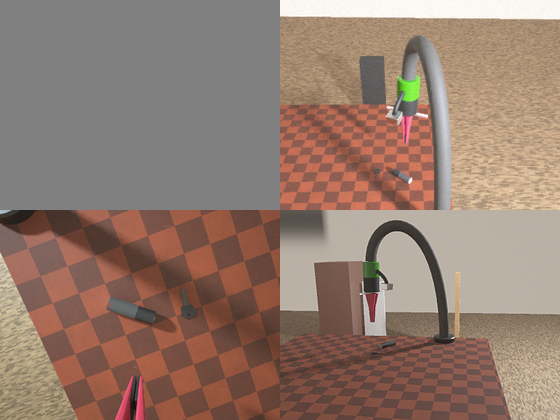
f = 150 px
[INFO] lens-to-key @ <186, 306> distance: 23 cm
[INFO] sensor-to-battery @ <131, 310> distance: 21 cm
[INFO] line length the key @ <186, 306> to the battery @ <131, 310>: 9 cm
